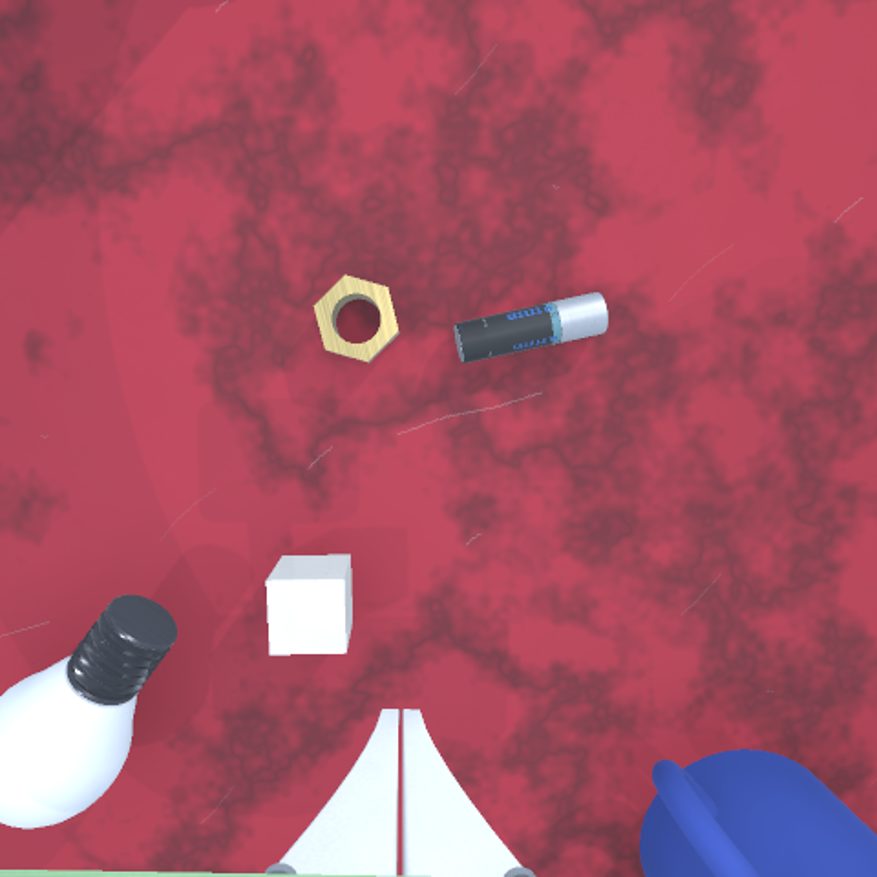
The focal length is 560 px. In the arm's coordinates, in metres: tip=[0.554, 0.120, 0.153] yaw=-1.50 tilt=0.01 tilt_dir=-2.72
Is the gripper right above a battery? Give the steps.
Battery: at (530, 327)
Spot straight below the gripper: (400, 612)
Offset right in the image ≈ 0.044 m
Offset up in the image ≈ 0.105 m
Image right, in the arm's axes = (cos(yaw), sin(yaw)) = (cos(-1.50), sin(-1.50)) = (0.071, -0.997)
Image up, in the arm's axes = (-sin(yaw), cos(yaw)) = (0.997, 0.071)
Move = offset right × image right + offset up × image up = 0.044 × (0.071, -0.997) + 0.105 × (0.997, 0.071) = (0.108, -0.036) m
Target = tip + move = (0.554, 0.120) + (0.108, -0.036) = (0.662, 0.084) m
Distance to move = √(0.108² + (-0.036)²) = 0.114 m
Lined up (within 0.02 m)? 0.114 ≥ 0.02, so no
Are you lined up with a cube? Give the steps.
Cube: at (309, 605)
Spot straight below the gripper: (400, 612)
Offset right in the image ≈ -0.030 m
Offset up in the image ≈ 0.013 m
Image right, in the arm's axes = (cos(yaw), sin(yaw)) = (cos(-1.50), sin(-1.50)) = (0.071, -0.997)
Image up, in the arm's axes = (-sin(yaw), cos(yaw)) = (0.997, 0.071)
Move = offset right × image right + offset up × image up = -0.030 × (0.071, -0.997) + 0.013 × (0.997, 0.071) = (0.011, 0.031) m
Target = tip + move = (0.554, 0.120) + (0.011, 0.031) = (0.565, 0.151) m
Distance to move = √(0.011² + 0.031²) = 0.033 m
Lined up (within 0.02 m)? 0.033 ≥ 0.02, so no
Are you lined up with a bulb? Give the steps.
Bulb: at (68, 720)
Spot straight below the gripper: (400, 612)
Offset right in the image ≈ -0.105 m
Offset up in the image ≈ -0.020 m
Image right, in the arm's axes = (cos(yaw), sin(yaw)) = (cos(-1.50), sin(-1.50)) = (0.071, -0.997)
Image up, in the arm's axes = (-sin(yaw), cos(yaw)) = (0.997, 0.071)
Move = offset right × image right + offset up × image up = -0.105 × (0.071, -0.997) + (-0.020) × (0.997, 0.071) = (-0.027, 0.103) m
Target = tip + move = (0.554, 0.120) + (-0.027, 0.103) = (0.527, 0.223) m
Distance to move = √((-0.027)² + 0.103²) = 0.106 m
Lined up (within 0.02 m)? 0.106 ≥ 0.02, so no
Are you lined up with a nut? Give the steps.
Nut: at (355, 293)
Spot straight below the gripper: (400, 612)
Offset right in the image ≈ -0.016 m
Offset up in the image ≈ 0.116 m
Image right, in the arm's axes = (cos(yaw), sin(yaw)) = (cos(-1.50), sin(-1.50)) = (0.071, -0.997)
Image up, in the arm's axes = (-sin(yaw), cos(yaw)) = (0.997, 0.071)
Move = offset right × image right + offset up × image up = -0.016 × (0.071, -0.997) + 0.116 × (0.997, 0.071) = (0.115, 0.024) m
Target = tip + move = (0.554, 0.120) + (0.115, 0.024) = (0.669, 0.144) m
Distance to move = √(0.115² + 0.024²) = 0.117 m
Lined up (within 0.02 m)? 0.117 ≥ 0.02, so no
